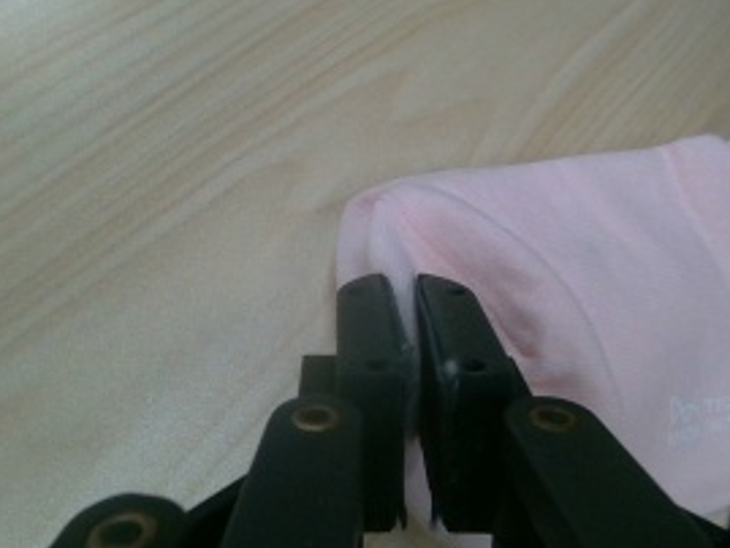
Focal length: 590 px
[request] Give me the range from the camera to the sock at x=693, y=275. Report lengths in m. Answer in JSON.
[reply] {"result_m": 0.124}
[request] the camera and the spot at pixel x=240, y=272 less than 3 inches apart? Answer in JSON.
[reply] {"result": false}
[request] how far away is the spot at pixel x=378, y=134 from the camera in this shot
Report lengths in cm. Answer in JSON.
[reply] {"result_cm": 14.7}
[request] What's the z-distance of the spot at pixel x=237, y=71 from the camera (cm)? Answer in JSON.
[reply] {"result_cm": 14.8}
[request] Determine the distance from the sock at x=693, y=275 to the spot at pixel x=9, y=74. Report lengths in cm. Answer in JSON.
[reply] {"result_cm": 16.1}
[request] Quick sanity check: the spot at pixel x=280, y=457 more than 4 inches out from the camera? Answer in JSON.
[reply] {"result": false}
